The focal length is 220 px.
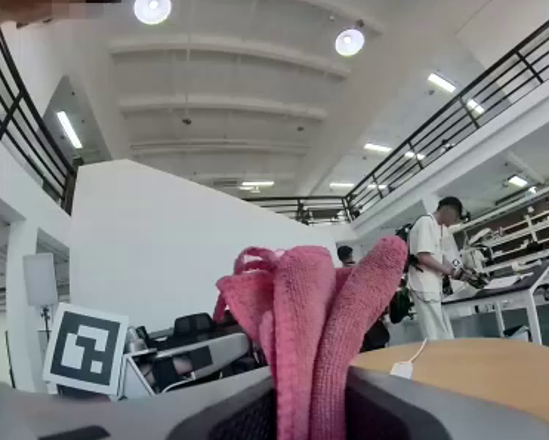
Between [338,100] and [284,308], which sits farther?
[338,100]

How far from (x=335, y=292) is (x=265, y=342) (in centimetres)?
3.7

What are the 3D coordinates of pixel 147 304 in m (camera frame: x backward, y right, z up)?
(-2.075, -1.311, -0.806)

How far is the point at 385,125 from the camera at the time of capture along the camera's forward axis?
4.972m

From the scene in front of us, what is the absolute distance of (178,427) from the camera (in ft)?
0.152

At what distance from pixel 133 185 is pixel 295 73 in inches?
171.16

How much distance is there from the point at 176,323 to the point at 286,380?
2047 mm

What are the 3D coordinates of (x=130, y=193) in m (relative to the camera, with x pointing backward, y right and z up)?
(-2.535, -1.703, 0.345)

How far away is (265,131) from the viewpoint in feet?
20.262

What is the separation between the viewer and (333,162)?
622.5 centimetres

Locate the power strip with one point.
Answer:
(403,368)

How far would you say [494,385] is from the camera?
251mm

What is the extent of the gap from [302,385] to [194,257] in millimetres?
2691

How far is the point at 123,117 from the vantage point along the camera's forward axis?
15.987ft

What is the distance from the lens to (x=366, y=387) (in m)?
0.068

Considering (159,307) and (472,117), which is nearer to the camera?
(159,307)

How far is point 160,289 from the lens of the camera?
2.210 meters

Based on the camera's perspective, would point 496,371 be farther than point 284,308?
Yes
